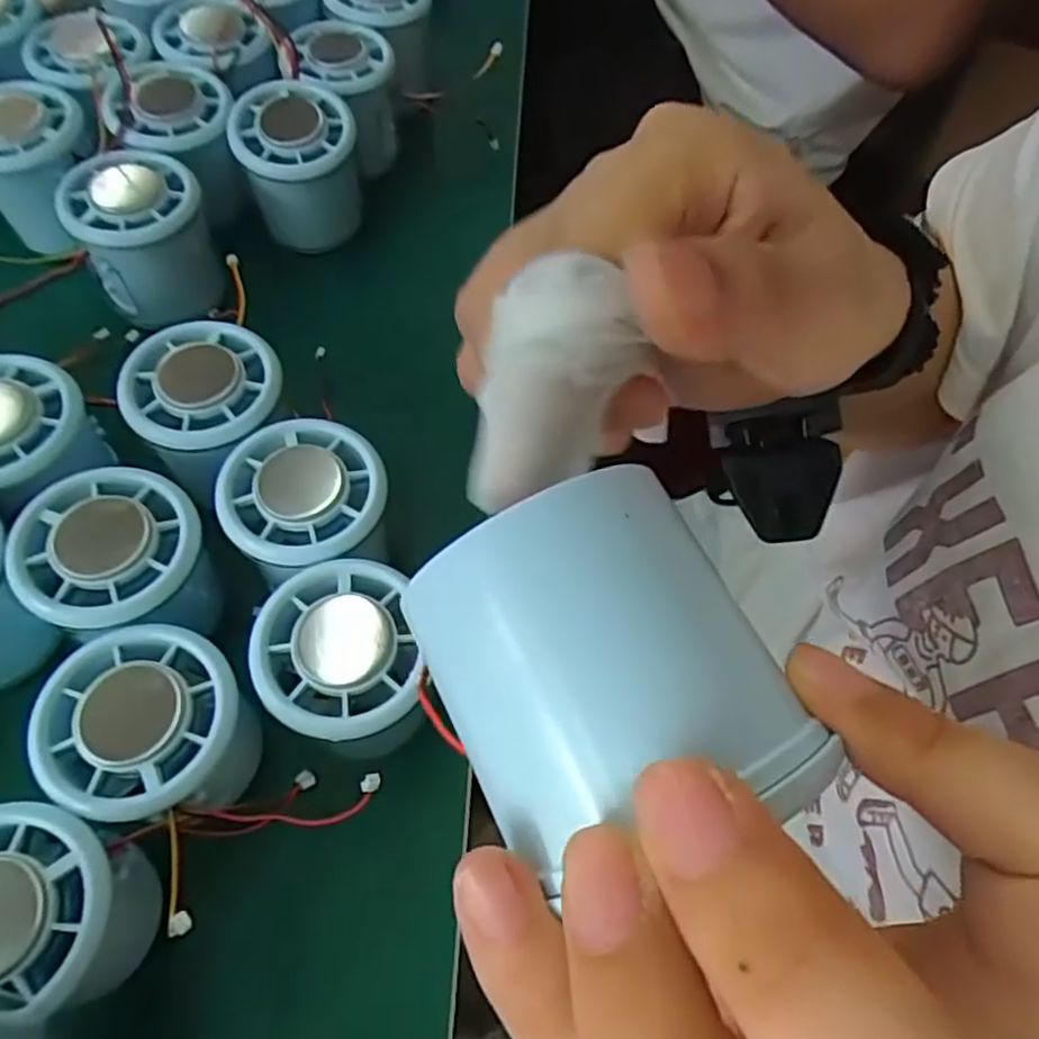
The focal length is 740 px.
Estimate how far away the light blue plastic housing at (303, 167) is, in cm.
37.2
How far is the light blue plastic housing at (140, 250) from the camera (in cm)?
34.0
